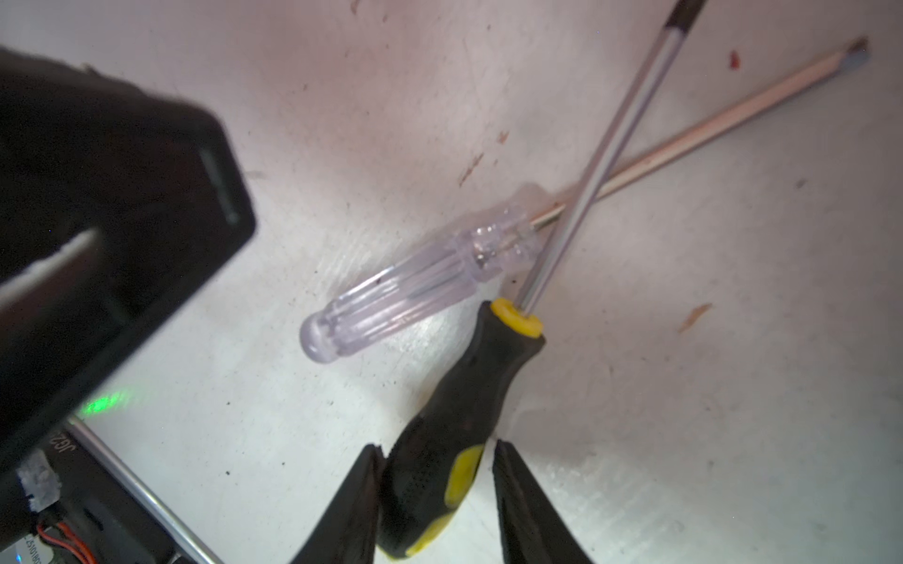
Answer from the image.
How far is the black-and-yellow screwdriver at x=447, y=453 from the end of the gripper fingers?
1.3 centimeters
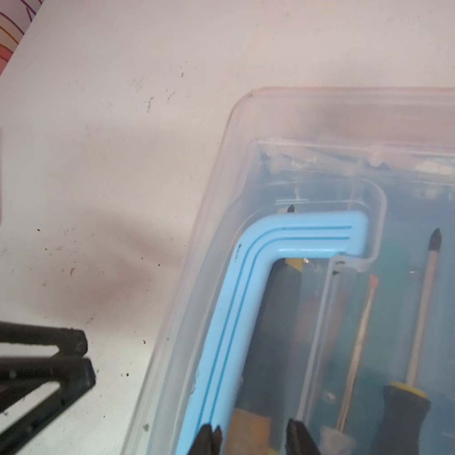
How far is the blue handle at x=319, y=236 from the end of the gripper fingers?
10.3 centimeters
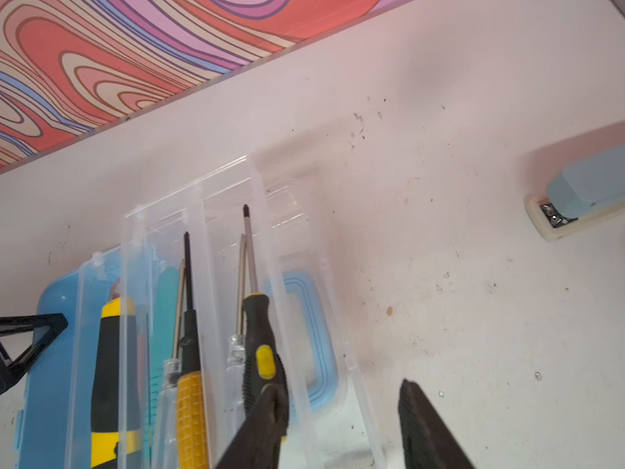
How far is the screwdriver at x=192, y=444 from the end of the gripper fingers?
13.3 centimeters
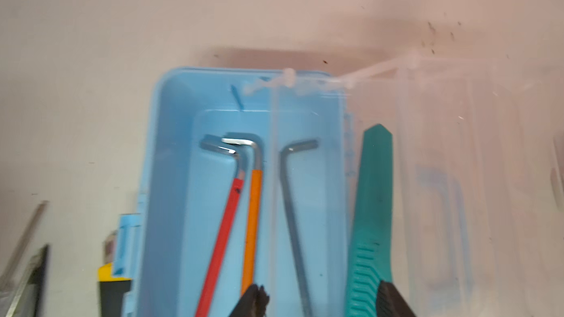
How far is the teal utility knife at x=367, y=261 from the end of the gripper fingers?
10.4 centimeters
